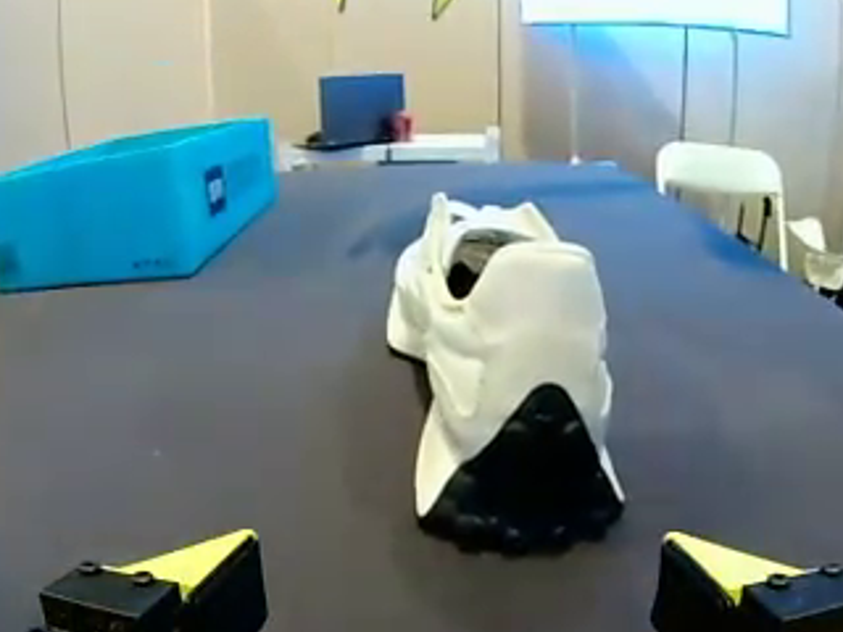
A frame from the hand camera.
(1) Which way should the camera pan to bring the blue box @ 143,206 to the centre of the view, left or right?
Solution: left
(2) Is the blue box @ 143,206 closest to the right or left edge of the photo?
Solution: left
